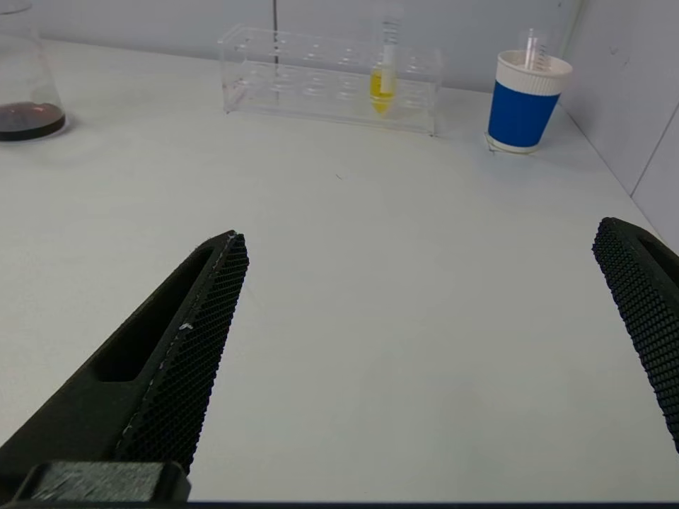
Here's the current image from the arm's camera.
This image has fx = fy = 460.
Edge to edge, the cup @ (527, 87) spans 2.5 inches.
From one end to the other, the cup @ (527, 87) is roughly 3.6 inches.
